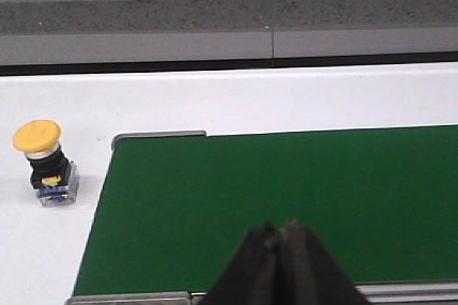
Looking at the yellow-capped push button at (37, 135), how wide is it?
Answer: Approximately 3.7 cm.
